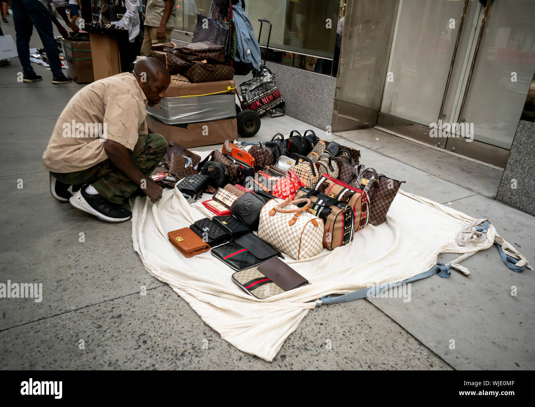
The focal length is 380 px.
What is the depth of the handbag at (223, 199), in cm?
343.2
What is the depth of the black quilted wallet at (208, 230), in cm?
292.0
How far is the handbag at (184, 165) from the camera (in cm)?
392.2
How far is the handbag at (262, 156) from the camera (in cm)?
409.0
